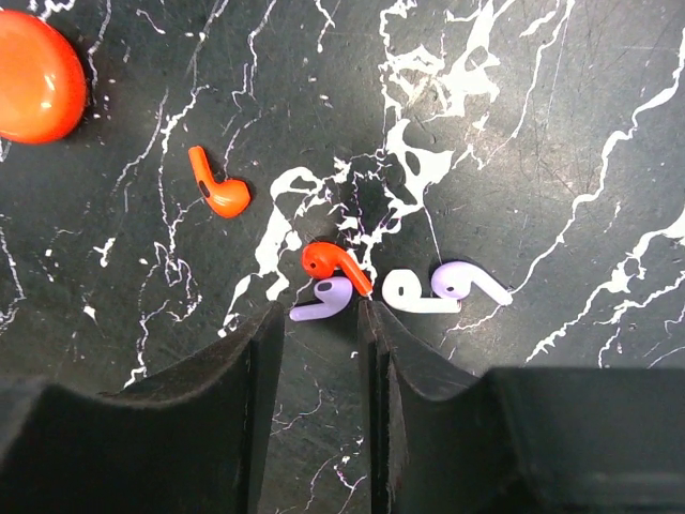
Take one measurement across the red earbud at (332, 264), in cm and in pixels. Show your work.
Physical size ≈ 2.8 cm
Endpoints: (302, 254), (365, 275)
Apparent size = √((365 - 302)² + (275 - 254)²) = 66 px
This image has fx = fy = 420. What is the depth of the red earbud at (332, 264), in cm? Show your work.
Distance = focal length × physical size / apparent size = 420 × 2.8 / 66 = 17.8 cm
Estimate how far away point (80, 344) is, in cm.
21.4
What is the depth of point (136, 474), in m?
0.046
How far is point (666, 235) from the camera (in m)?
0.158
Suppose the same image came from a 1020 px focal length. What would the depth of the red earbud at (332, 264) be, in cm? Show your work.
Distance = focal length × physical size / apparent size = 1020 × 2.8 / 66 = 43.3 cm
